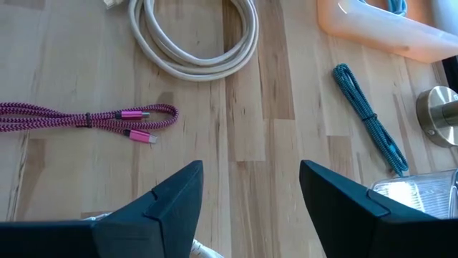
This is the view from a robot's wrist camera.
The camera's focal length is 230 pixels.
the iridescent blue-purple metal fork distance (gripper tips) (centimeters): Not in this picture.
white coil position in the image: <194, 39>
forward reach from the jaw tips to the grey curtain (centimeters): Can't see any grey curtain.
